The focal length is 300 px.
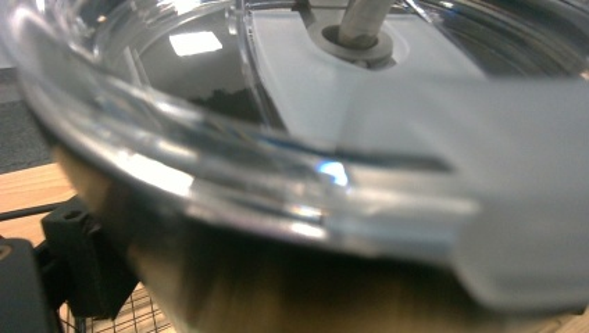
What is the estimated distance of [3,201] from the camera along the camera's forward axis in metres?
0.273

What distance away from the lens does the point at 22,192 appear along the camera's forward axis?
0.923 feet

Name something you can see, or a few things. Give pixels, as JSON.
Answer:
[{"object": "clear lid", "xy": [229, 160]}]

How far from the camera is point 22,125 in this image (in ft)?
3.876

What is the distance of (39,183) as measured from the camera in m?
0.290

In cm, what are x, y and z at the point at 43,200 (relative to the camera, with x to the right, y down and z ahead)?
(-23.3, 3.1, 27.8)

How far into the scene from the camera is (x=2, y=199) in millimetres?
275

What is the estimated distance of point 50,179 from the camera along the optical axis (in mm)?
294

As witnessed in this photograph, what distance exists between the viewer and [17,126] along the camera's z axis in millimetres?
1174

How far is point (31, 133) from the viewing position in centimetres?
115.7
